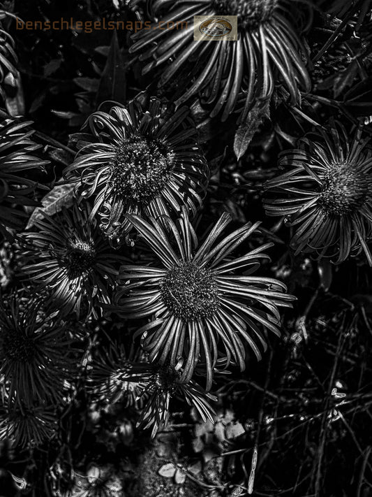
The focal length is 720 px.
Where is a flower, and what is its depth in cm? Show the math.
Position in the image: (199, 296)
Edges: (123, 266), (278, 333)
Size in the image = sqrt((278 - 123)**2 + (333 - 266)**2) = 169 px
Actual size ~ 4.3 cm
Distance from the camera = focal length * actual size / size in the image = 720 * 4.3 / 169 = 18.3 cm
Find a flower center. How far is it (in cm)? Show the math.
Position in the image: (141, 168)
Edges: (123, 195), (159, 141)
Size in the image = sqrt((159 - 123)**2 + (195 - 141)**2) = 65 px
Actual size ~ 1.7 cm
Distance from the camera = focal length * actual size / size in the image = 720 * 1.7 / 65 = 18.8 cm
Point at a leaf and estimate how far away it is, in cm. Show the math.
Position in the image: (113, 75)
Edges: (110, 99), (116, 31)
Size in the image = sqrt((116 - 110)**2 + (99 - 31)**2) = 68 px
Actual size ~ 1.7 cm
Distance from the camera = focal length * actual size / size in the image = 720 * 1.7 / 68 = 18.0 cm
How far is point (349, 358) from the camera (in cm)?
24.6
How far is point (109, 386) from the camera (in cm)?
23.0
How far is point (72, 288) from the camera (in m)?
0.198
